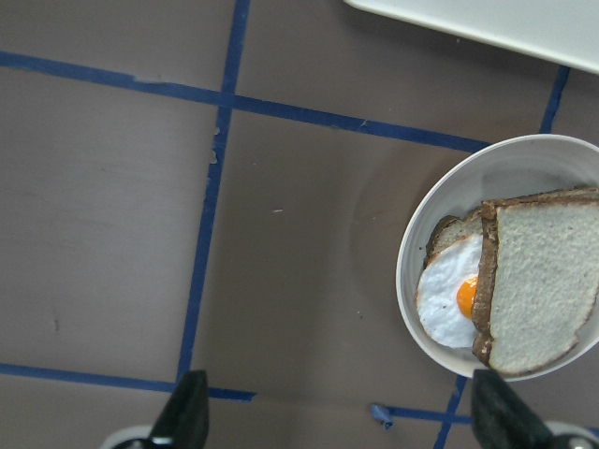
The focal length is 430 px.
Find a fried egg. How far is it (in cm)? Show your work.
Location: (450, 276)
Endpoints: (418, 288), (475, 291)
Apparent size = √((475 - 418)² + (291 - 288)²) = 57 px
Actual size ≈ 4.2 cm
Distance = focal length · actual size / apparent size = 430 · 4.2 / 57 = 31.7 cm
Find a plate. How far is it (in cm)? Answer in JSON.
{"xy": [539, 163], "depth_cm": 32.5}
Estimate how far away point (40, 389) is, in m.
0.35
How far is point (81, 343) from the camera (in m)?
0.35
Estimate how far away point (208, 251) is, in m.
0.34
